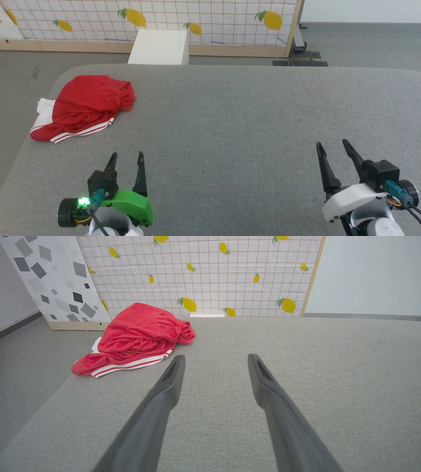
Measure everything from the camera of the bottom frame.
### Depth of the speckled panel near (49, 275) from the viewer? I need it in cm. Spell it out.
ninety-four centimetres

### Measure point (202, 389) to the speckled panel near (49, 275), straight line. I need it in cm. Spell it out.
one hundred thirty-one centimetres

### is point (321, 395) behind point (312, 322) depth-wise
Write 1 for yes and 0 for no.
0

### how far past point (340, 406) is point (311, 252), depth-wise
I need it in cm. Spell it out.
fifty-four centimetres

